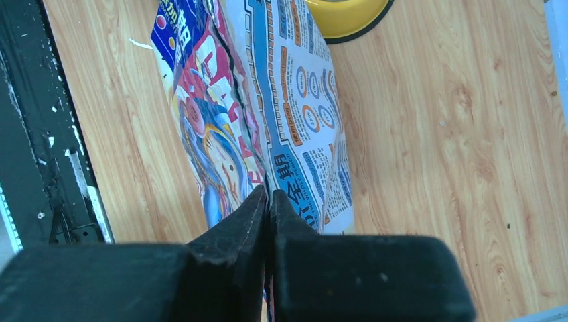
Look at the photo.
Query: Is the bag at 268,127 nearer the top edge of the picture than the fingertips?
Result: yes
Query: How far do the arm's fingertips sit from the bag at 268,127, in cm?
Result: 4.4
